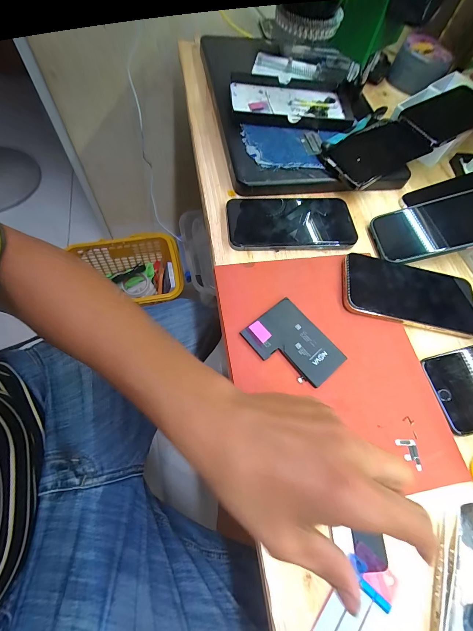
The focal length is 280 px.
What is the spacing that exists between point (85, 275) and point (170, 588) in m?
0.38

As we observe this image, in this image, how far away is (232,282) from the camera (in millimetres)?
308

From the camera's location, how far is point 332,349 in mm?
284

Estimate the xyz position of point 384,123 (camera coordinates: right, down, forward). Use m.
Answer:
(0.214, -0.277, 0.406)

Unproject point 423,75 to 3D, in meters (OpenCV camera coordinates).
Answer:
(0.310, -0.397, 0.466)

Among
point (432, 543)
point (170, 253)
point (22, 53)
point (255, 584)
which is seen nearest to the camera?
point (432, 543)

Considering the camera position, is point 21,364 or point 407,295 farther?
point 21,364

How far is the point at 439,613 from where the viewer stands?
20.9 centimetres

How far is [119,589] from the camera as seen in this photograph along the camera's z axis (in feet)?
1.06

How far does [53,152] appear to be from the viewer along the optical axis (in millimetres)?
888

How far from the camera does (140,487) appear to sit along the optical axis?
1.294ft

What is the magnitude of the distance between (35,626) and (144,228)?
972 mm

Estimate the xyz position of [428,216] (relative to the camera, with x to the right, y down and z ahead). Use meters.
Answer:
(0.228, -0.117, 0.334)

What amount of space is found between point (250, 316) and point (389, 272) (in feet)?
0.56

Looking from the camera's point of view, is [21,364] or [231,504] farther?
[21,364]

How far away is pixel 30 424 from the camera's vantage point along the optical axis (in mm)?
356

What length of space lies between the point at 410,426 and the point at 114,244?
915 mm

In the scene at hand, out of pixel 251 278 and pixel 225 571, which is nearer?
pixel 251 278

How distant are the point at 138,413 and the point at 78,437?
0.278 ft

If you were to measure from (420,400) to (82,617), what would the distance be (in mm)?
420

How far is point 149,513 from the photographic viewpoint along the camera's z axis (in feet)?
1.29

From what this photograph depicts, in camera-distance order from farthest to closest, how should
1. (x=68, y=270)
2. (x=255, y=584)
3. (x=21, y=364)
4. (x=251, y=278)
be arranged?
(x=21, y=364) > (x=255, y=584) > (x=251, y=278) > (x=68, y=270)

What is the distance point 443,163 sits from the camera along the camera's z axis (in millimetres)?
430
